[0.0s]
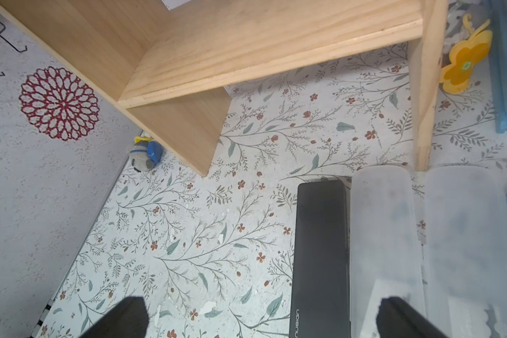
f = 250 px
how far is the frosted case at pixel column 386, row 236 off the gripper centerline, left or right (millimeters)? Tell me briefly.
154 millimetres to the right.
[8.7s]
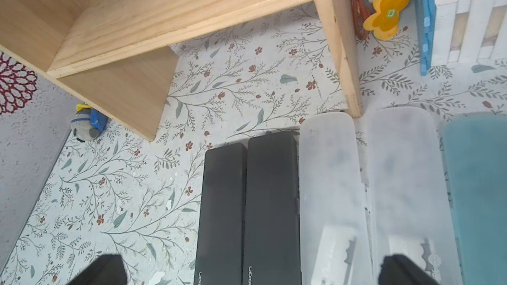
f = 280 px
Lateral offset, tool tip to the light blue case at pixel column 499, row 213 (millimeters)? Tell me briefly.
For the light blue case at pixel column 499, row 213: 239 millimetres to the right.
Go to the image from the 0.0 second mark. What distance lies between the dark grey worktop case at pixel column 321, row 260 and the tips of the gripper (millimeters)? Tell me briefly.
It measures 248 millimetres.
